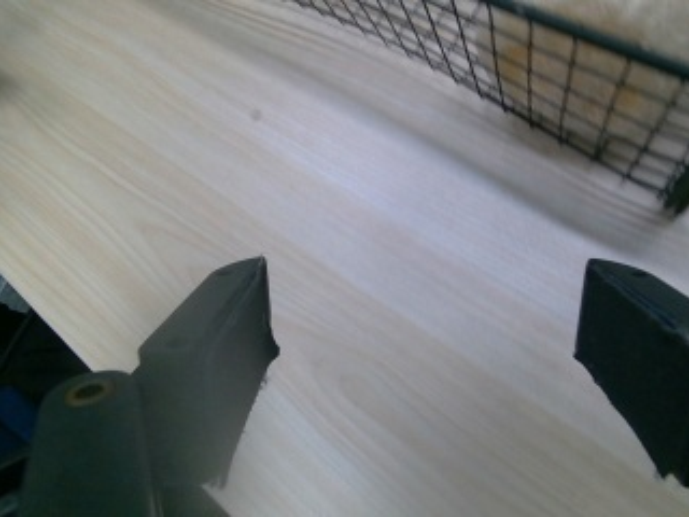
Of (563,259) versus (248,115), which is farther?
(248,115)

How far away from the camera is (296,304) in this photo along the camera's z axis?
206 millimetres

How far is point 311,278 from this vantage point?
20.6cm

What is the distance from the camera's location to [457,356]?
0.575 feet

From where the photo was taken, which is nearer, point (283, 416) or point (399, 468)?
point (399, 468)

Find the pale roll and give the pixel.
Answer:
(571, 65)

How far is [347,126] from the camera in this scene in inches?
8.43

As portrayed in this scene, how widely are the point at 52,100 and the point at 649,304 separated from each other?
337 millimetres

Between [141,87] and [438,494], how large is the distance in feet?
0.842

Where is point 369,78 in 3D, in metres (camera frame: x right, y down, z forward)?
(0.012, -0.083, 0.215)

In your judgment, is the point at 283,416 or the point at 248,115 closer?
the point at 283,416

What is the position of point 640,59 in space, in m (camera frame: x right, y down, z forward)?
(0.065, -0.044, 0.097)

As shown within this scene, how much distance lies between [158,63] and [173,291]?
0.436 ft

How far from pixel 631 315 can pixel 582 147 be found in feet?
0.377

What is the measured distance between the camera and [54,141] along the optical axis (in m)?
0.291

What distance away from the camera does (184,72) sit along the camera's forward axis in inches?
10.27

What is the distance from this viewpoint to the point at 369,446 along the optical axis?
0.595 feet

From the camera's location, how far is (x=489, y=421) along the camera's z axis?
6.55 inches
